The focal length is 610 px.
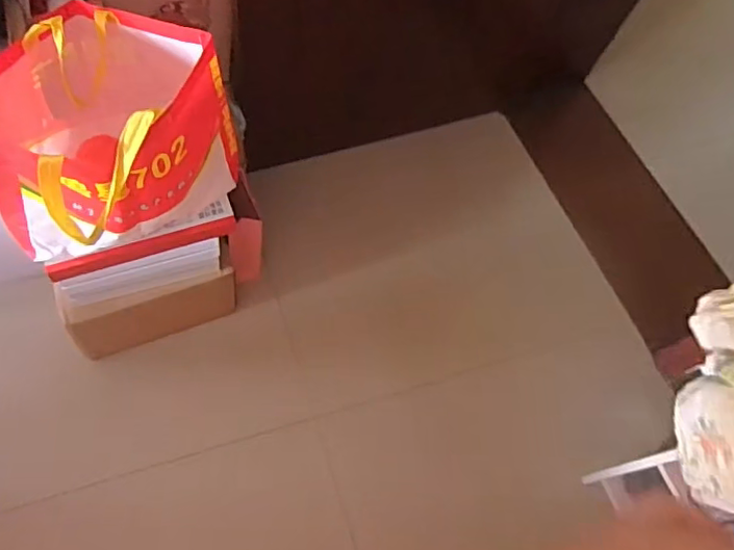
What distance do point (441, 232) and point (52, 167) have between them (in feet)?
3.899

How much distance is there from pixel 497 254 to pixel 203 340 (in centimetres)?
80.8

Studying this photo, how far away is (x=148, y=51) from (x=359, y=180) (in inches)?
32.16

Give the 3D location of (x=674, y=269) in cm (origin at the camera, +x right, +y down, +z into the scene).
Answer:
(80.3, -3.2, 179.9)

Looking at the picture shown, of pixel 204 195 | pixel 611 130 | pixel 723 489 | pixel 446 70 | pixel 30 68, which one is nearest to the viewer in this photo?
pixel 723 489

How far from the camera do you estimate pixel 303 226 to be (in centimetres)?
159.8

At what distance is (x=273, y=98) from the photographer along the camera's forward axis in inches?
54.85

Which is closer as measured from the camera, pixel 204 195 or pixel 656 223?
pixel 204 195

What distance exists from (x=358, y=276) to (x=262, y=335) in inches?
12.01

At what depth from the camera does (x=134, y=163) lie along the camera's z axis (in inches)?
28.61

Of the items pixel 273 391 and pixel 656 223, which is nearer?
pixel 273 391

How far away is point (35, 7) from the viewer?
90.6 centimetres

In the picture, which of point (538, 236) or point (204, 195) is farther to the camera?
point (538, 236)

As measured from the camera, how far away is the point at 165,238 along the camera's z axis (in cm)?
105.1

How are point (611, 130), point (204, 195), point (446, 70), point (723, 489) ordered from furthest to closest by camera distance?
point (611, 130) → point (446, 70) → point (204, 195) → point (723, 489)

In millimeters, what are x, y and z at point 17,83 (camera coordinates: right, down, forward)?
(-510, -277, 791)

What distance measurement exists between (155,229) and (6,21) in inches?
16.26

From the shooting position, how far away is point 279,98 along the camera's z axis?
1.402 metres

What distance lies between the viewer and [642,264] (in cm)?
180.8

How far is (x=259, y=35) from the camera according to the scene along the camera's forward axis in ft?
3.998

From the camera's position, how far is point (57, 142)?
0.953 meters

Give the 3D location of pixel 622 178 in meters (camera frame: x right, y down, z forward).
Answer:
(0.691, -0.283, 1.801)

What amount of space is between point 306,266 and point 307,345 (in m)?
0.204
